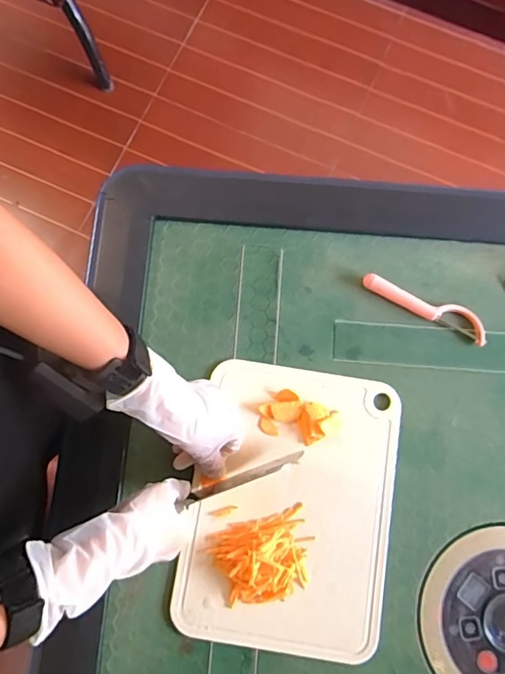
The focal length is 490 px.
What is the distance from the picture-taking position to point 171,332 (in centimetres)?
57.5

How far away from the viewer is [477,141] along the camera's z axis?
1432mm

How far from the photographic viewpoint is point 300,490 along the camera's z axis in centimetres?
53.3

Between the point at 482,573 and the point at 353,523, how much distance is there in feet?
0.48

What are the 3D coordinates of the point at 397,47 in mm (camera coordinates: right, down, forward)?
(444, -890, 1497)

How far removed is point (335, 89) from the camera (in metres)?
1.48

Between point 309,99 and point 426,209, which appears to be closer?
point 426,209

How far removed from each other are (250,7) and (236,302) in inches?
54.98

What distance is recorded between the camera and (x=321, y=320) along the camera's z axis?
0.58 meters

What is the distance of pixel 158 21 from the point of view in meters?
1.52

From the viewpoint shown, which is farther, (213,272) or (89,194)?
(89,194)

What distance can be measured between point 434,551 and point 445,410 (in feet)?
0.50

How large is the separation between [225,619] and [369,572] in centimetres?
15.8

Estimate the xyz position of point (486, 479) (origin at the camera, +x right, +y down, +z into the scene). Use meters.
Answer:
(0.261, 0.159, 0.544)

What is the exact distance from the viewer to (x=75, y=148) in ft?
4.78

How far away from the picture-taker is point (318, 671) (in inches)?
19.66

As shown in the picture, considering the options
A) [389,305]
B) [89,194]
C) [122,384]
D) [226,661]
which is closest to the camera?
[122,384]

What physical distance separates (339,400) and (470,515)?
188 mm

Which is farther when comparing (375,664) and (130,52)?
(130,52)

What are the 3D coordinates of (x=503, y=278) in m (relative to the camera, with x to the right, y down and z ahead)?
(0.303, -0.071, 0.590)

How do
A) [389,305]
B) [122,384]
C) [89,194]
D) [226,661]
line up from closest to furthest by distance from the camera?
[122,384], [226,661], [389,305], [89,194]

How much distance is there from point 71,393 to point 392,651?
0.42 metres

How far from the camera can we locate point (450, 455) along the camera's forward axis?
21.64 inches
